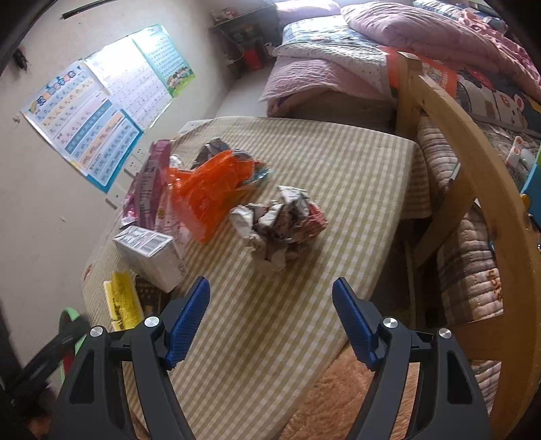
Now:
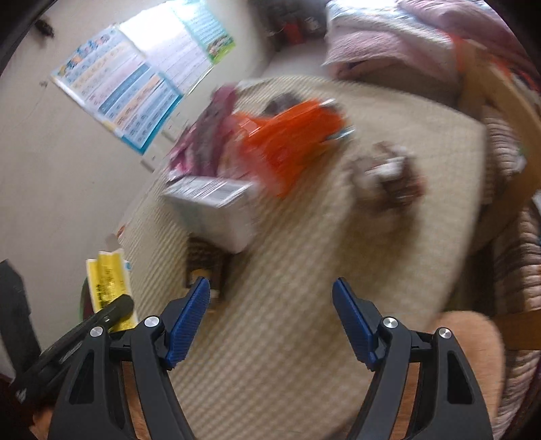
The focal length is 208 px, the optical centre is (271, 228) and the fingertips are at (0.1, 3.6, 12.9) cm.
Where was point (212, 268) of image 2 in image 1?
[157, 304]
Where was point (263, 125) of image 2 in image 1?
[188, 177]
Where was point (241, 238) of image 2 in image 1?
[169, 282]
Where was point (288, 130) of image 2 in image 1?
[206, 181]
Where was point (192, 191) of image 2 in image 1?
[133, 240]
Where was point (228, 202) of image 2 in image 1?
[154, 253]
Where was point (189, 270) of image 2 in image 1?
[142, 305]
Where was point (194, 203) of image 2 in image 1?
[134, 252]
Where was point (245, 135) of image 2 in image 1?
[174, 187]
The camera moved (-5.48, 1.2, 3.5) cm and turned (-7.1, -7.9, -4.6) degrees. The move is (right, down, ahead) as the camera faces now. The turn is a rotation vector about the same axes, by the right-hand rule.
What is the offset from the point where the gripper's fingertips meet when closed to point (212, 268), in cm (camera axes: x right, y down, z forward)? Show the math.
In image 1: (157, 304)
Lens distortion: too large to triangulate
Depth ≈ 19.5 cm
Right of the camera ≈ -5.7 cm
Down from the camera ≈ 3.9 cm
From the fingertips = (right, down, depth) - fingertips = (-5.7, 3.9, 19.5) - (0.1, 3.6, 12.9) = (-5.8, 0.3, 6.6) cm
Between the fingers? no
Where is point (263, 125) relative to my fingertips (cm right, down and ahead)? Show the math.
In image 1: (188, 177)
Lens distortion: too large to triangulate
Depth ≈ 19.9 cm
Right of the camera ≈ -0.8 cm
Down from the camera ≈ -10.7 cm
From the fingertips = (right, down, depth) - fingertips = (-0.8, -10.7, 19.9) - (0.1, 3.6, 12.9) = (-0.9, -14.3, 7.0) cm
Between the fingers? no
